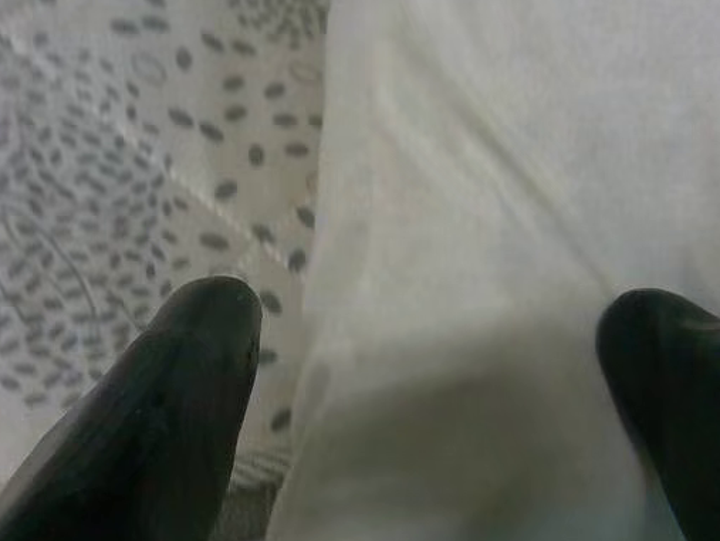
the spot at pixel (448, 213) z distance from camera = 0.10 metres
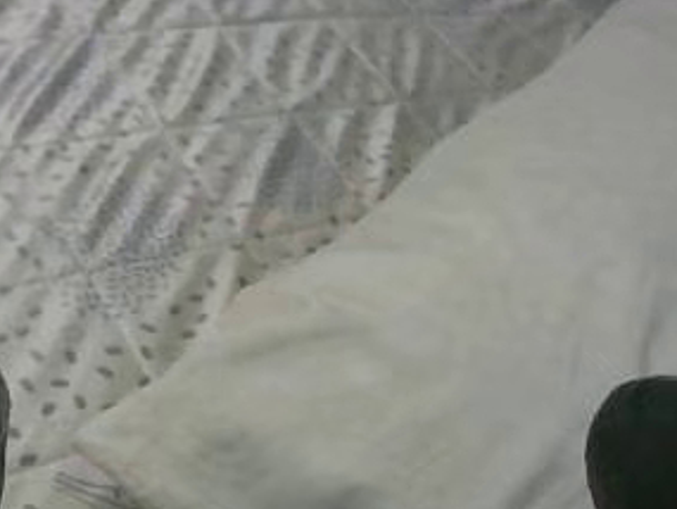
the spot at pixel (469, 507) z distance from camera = 0.35 metres
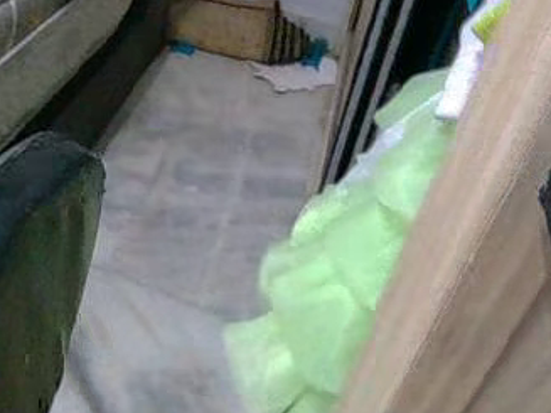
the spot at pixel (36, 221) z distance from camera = 0.07 metres
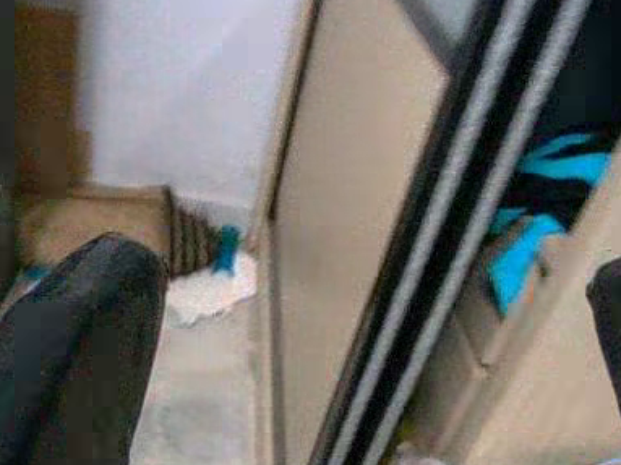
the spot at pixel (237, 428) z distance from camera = 1.09 metres
